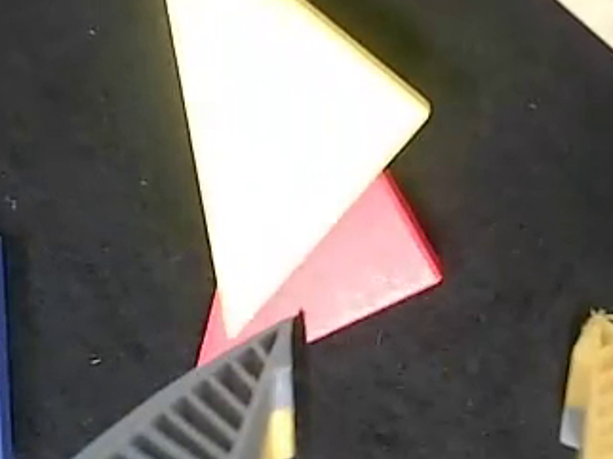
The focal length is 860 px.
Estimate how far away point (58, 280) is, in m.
0.204
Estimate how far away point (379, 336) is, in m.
0.209
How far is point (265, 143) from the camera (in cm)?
17.3
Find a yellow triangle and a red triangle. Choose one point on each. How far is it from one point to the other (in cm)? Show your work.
Yellow triangle: at (297, 117), depth ≈ 17.1 cm
Red triangle: at (374, 259), depth ≈ 19.0 cm
Gap in the image plane ≈ 3.3 cm
Depth gap = 19.0 - 17.1 = 1.9 cm
Total distance = √(gap in the image plane² + depth gap²) = √(3.3² + 1.9²) = 3.8 cm
